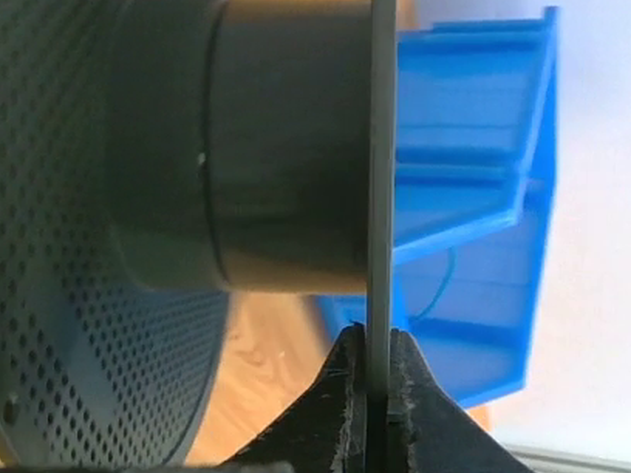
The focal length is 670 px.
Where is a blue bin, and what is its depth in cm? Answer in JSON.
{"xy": [478, 65], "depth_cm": 41.9}
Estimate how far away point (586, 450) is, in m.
1.07
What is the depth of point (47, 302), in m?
0.13
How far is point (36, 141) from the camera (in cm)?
12.1
